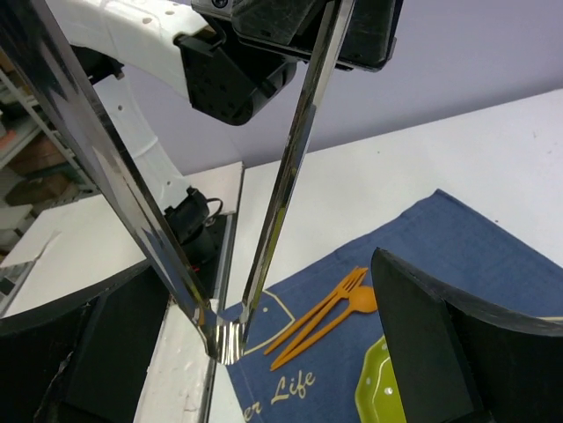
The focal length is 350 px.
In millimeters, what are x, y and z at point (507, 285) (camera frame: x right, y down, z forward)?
(276, 89, 424)

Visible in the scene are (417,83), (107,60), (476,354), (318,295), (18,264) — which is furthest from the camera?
(18,264)

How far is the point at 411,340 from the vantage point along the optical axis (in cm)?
10.4

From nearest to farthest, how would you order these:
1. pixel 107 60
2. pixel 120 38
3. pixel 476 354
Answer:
pixel 476 354 → pixel 120 38 → pixel 107 60

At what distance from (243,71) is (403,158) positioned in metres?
0.508

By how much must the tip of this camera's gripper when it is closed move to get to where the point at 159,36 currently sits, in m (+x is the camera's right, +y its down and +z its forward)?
(-0.090, -0.156, 0.116)

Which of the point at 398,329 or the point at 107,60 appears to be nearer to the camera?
the point at 398,329

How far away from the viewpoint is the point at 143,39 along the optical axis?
27.6 cm

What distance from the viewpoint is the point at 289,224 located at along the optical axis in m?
0.629

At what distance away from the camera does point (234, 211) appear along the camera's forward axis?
2.303 ft

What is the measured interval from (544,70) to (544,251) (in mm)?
446

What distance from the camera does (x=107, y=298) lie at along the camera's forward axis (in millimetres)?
96

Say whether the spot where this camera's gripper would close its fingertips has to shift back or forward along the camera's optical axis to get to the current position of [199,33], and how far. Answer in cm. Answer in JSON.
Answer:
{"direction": "forward", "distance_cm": 11.5}

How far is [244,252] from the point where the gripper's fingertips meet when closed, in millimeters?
470

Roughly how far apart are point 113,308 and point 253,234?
1.774 ft

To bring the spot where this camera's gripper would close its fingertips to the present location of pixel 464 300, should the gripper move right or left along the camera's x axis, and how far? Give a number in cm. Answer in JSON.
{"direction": "right", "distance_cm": 5.2}

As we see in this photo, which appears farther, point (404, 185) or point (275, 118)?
point (275, 118)

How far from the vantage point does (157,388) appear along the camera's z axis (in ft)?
1.540

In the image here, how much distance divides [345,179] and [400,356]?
0.577m

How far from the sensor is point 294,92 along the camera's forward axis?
28.50 inches

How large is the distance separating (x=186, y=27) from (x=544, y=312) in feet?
1.535

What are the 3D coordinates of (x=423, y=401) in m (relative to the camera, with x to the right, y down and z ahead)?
(0.039, 0.053, 0.097)

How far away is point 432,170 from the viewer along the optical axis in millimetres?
621

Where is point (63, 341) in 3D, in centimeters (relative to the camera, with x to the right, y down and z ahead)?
(-4.9, 2.8, 7.7)

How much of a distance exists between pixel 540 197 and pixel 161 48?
0.543m

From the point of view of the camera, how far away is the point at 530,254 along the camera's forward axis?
1.460ft

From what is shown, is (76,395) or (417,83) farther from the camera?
(417,83)
